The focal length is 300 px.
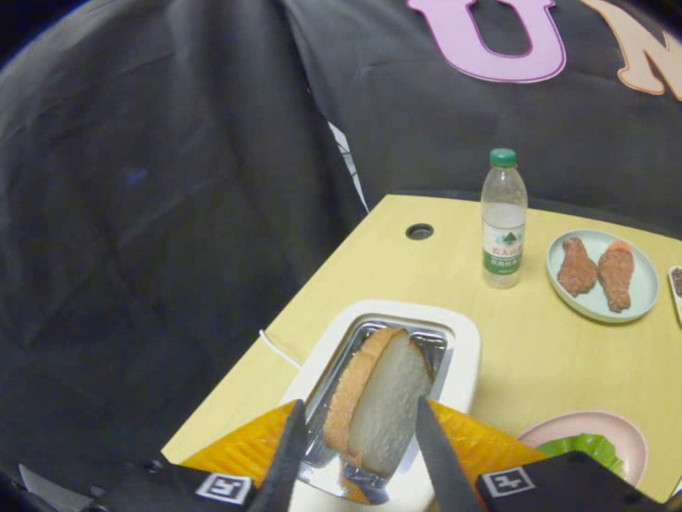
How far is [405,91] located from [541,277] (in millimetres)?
556

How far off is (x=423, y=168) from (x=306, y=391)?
2.324ft

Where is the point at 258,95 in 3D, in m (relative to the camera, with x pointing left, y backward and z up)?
(0.192, -0.579, 0.424)

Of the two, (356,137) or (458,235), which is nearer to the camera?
(458,235)

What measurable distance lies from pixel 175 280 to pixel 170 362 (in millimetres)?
238

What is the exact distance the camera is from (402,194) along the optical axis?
0.807 metres

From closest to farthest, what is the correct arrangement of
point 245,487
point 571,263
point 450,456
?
point 245,487, point 450,456, point 571,263

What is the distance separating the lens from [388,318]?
0.700 ft

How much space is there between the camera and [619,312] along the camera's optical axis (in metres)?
0.284

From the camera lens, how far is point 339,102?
69.3cm

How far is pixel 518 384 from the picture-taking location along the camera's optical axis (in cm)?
27.6

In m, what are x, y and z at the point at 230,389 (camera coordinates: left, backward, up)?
(0.168, -0.381, -0.219)

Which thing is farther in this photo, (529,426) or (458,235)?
(458,235)

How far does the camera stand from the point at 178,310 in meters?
0.605

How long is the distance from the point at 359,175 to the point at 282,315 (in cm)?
52.7

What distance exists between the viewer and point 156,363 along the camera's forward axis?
0.575 m

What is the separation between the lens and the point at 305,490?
11.6cm
